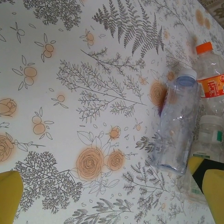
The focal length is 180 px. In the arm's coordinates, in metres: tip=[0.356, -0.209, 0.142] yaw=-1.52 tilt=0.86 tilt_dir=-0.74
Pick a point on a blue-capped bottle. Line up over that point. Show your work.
Blue-capped bottle: at (177, 130)
Where the gripper would land: (36, 156)
Gap right in the image ≈ 0.208 m
Gap up in the image ≈ 0.024 m
Image right, in the arm's axes = (cos(yaw), sin(yaw)) = (cos(-1.52), sin(-1.52)) = (0.051, -0.999)
Image up, in the arm's axes = (-sin(yaw), cos(yaw)) = (0.999, 0.051)
Move = gap right · image right + gap up · image up = 0.208 · (0.051, -0.999) + 0.024 · (0.999, 0.051) = (0.035, -0.207) m
New position = tip + move = (0.356, -0.209) + (0.035, -0.207) = (0.391, -0.416) m
Length of the move = √(0.035² + (-0.207)²) = 0.210 m
Lined up to begin with (within 0.02 m)? 0.210 ≥ 0.02, so no
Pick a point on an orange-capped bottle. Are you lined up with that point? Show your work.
Orange-capped bottle: at (212, 79)
Where the gripper would land: (36, 156)
Gap right in the image ≈ 0.331 m
Gap up in the image ≈ 0.128 m
Image right, in the arm's axes = (cos(yaw), sin(yaw)) = (cos(-1.52), sin(-1.52)) = (0.051, -0.999)
Image up, in the arm's axes = (-sin(yaw), cos(yaw)) = (0.999, 0.051)
Move = gap right · image right + gap up · image up = 0.331 · (0.051, -0.999) + 0.128 · (0.999, 0.051) = (0.145, -0.324) m
New position = tip + move = (0.356, -0.209) + (0.145, -0.324) = (0.501, -0.533) m
Length of the move = √(0.145² + (-0.324)²) = 0.355 m
Lined up (within 0.02 m)? 0.355 ≥ 0.02, so no
